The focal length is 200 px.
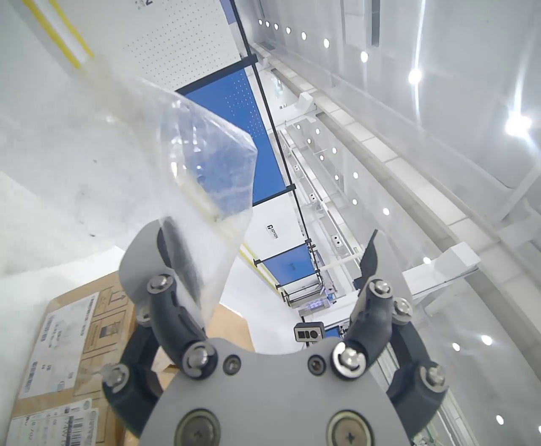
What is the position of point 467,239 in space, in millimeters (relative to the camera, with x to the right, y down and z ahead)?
(4136, 339, 4118)

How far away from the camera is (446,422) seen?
4313 millimetres

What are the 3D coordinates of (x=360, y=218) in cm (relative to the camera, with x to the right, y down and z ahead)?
(289.4, -15.7, 681.4)

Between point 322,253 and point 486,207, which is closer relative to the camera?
point 486,207

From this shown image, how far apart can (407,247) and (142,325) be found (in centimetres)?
664.5

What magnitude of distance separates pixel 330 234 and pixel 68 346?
6.981 meters

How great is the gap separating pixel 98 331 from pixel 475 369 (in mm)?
7351

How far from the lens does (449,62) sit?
2939mm

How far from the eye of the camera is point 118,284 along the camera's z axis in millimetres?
230

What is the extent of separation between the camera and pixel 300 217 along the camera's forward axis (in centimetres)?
320.8

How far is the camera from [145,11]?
1197 millimetres

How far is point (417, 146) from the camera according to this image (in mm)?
4572

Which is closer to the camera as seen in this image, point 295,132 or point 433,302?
point 433,302

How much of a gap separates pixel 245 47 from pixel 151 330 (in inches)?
80.43

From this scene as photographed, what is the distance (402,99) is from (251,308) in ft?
17.179

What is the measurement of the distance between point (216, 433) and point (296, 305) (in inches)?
240.08

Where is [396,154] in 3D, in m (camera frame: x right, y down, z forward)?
(3.254, -1.862, 5.322)

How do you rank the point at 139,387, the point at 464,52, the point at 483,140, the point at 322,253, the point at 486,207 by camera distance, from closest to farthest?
the point at 139,387, the point at 464,52, the point at 483,140, the point at 486,207, the point at 322,253

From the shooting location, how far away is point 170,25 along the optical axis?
1284mm

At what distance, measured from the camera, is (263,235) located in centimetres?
336.3

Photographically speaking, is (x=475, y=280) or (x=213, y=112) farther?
(x=475, y=280)

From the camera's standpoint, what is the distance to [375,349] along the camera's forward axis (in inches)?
2.48

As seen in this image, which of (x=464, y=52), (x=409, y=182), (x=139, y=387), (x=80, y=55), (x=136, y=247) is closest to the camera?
(x=139, y=387)
